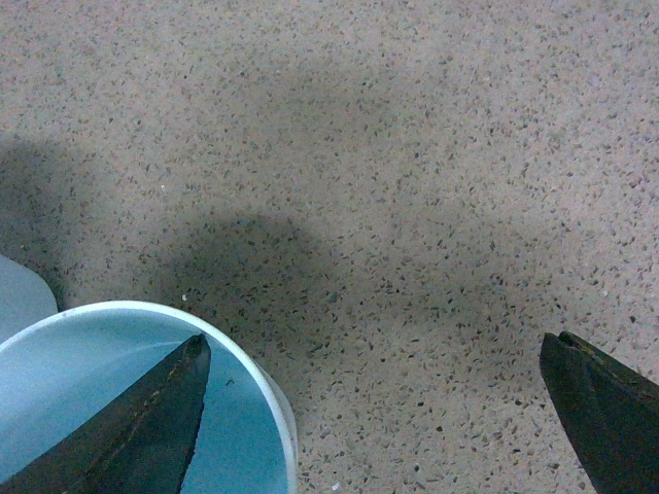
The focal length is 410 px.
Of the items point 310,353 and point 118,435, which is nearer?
point 118,435

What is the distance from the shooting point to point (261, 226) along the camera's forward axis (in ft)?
0.606

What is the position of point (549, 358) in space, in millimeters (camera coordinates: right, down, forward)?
(53, 26, 98)

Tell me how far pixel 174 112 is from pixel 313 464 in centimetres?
17.3

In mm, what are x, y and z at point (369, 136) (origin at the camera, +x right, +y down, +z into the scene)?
(18, -54, 194)

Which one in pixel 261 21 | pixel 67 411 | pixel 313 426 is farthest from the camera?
pixel 261 21

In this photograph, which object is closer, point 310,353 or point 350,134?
point 310,353

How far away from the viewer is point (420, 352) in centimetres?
16.7

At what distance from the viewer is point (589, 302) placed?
169 mm

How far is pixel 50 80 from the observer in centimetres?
21.1

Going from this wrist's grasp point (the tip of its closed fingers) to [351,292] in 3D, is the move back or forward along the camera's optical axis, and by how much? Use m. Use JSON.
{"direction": "forward", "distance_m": 0.075}

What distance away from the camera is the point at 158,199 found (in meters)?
0.191

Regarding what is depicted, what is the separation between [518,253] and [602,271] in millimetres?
35

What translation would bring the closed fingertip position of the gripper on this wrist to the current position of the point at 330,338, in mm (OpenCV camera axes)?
(-8, 13, 70)

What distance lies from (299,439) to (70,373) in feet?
0.284

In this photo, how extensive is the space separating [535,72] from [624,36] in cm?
4.9

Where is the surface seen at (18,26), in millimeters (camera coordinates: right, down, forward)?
(-170, -122, 221)

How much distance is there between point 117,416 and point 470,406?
133mm

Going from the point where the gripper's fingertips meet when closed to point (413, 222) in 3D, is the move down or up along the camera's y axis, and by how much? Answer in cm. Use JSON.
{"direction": "up", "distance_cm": 3.5}

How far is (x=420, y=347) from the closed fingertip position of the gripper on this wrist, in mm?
75

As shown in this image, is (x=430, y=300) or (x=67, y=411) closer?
(x=67, y=411)

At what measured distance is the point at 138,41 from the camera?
0.214 meters

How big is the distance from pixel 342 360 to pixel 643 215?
0.145m

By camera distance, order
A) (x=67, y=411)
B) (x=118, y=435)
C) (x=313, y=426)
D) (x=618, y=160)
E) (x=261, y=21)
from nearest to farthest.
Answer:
(x=118, y=435) → (x=67, y=411) → (x=313, y=426) → (x=618, y=160) → (x=261, y=21)

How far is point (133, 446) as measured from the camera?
6.8cm

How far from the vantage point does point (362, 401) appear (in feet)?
0.536

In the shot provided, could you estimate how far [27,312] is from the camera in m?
0.146
